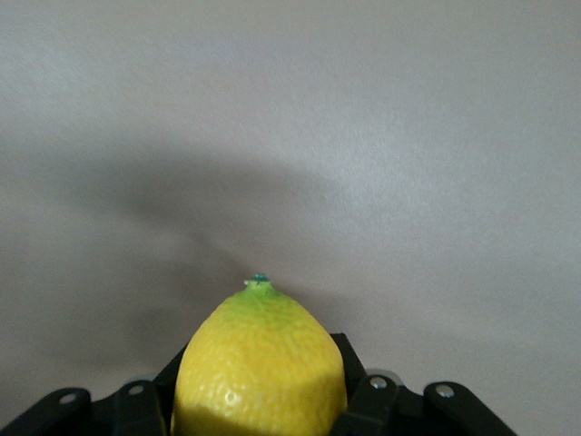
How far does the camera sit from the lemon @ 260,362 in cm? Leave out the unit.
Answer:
9.7
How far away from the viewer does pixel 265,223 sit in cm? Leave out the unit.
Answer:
19.5
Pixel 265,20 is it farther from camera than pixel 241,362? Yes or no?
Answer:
yes
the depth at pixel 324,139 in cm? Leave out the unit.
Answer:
19.1
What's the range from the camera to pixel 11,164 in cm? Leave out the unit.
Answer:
18.9
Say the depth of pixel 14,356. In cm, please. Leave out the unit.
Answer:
20.2
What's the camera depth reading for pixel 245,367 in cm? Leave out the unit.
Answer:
9.6
